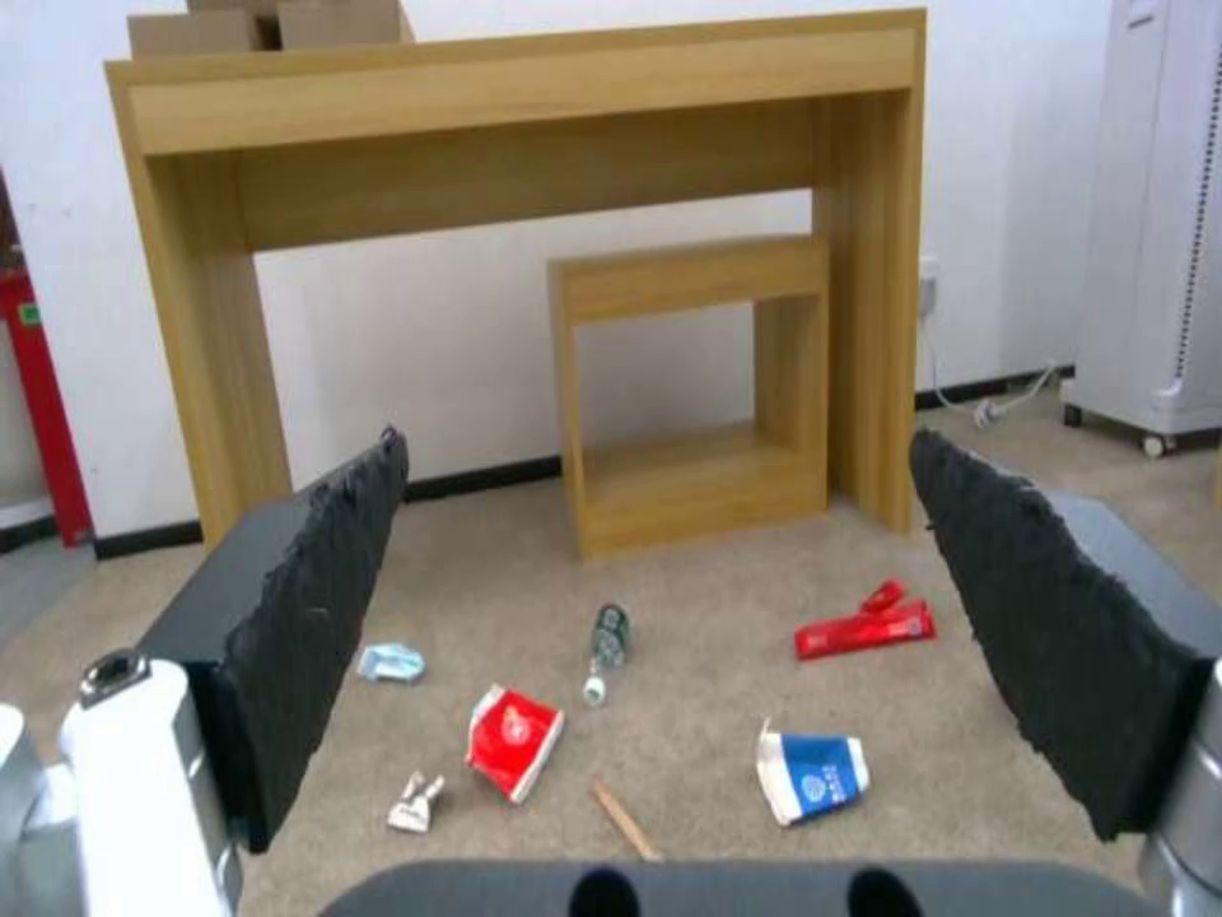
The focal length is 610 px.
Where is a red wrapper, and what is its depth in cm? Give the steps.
Pixel: (516, 730)
Opposite edges: (470, 725), (545, 760)
Size in the image = √((545 - 470)² + (760 - 725)²) = 83 px
True size ≈ 10.6 cm
Depth = focal length × true size / size in the image = 610 × 10.6 / 83 = 77.9 cm
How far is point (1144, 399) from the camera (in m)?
1.503
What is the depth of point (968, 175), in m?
1.845
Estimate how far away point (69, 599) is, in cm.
141.1
